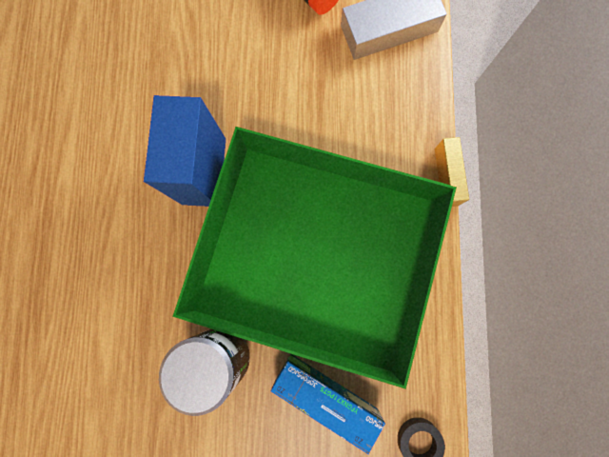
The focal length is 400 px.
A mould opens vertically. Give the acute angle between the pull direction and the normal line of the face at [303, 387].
0°
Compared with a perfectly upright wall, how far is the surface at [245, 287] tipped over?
90°
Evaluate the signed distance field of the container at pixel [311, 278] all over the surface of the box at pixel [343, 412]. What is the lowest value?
12 mm
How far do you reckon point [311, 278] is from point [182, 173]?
204 mm
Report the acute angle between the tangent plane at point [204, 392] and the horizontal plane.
0°
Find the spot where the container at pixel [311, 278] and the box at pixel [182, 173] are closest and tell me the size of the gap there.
9 mm
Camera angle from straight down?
8°
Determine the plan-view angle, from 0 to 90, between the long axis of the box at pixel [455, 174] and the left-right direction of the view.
85°
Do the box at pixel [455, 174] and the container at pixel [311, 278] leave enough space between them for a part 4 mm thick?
yes
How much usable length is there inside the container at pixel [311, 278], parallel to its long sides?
254 mm
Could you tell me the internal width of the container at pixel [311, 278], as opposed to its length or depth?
219 mm
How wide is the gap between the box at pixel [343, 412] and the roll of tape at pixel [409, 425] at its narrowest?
33 mm
